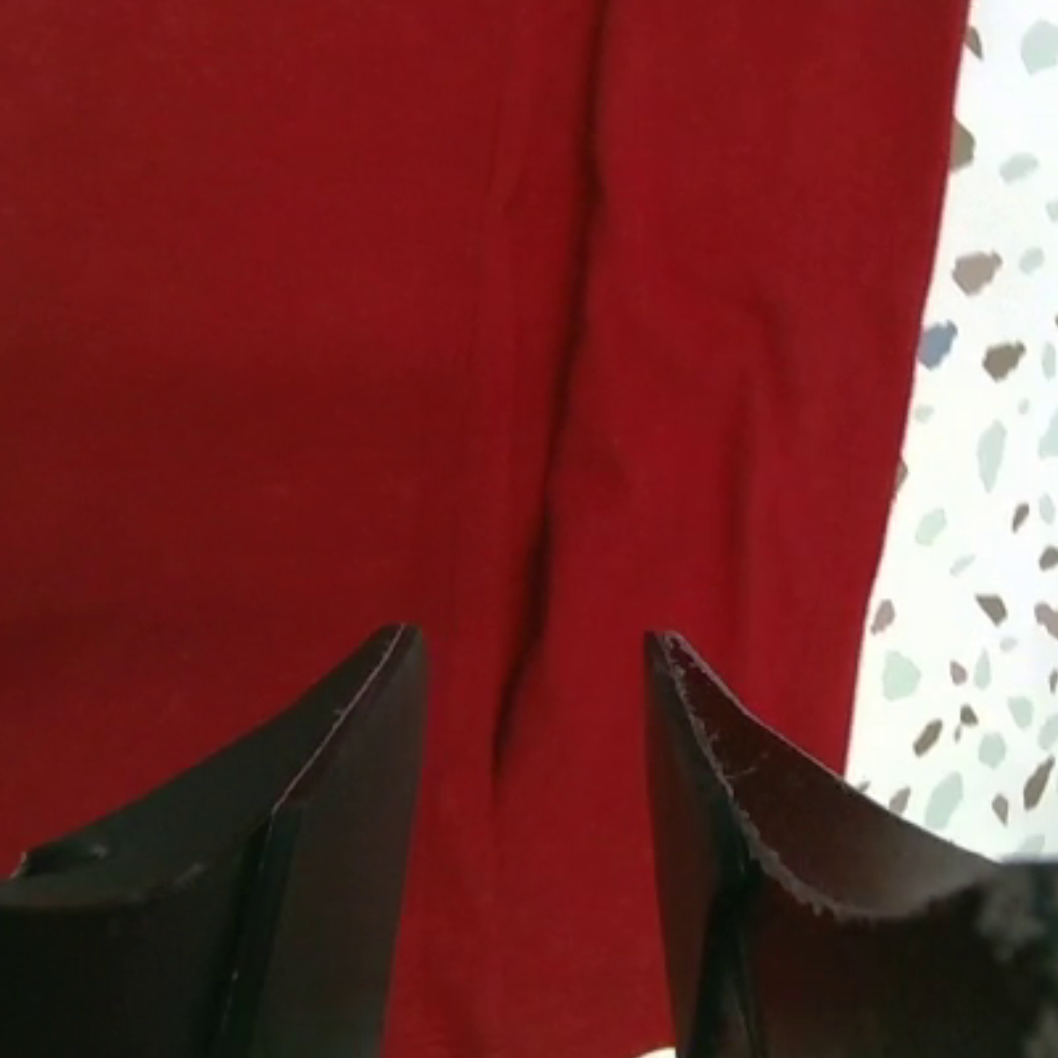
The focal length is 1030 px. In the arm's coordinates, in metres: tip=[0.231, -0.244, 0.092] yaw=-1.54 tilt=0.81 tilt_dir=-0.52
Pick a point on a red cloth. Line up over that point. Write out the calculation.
Red cloth: pixel (368, 233)
Where the gripper would land: (357, 536)
Offset right in the image ≈ 0.003 m
Offset up in the image ≈ 0.062 m
Image right, in the arm's axes = (cos(yaw), sin(yaw)) = (cos(-1.54), sin(-1.54)) = (0.031, -1.000)
Image up, in the arm's axes = (-sin(yaw), cos(yaw)) = (1.000, 0.031)
Move = offset right × image right + offset up × image up = 0.003 × (0.031, -1.000) + 0.062 × (1.000, 0.031) = (0.062, -0.001) m
Target = tip + move = (0.231, -0.244) + (0.062, -0.001) = (0.293, -0.245) m
Length of the move = √(0.062² + (-0.001)²) = 0.062 m
Lined up before the move (within 0.02 m)? 0.062 ≥ 0.02, so no
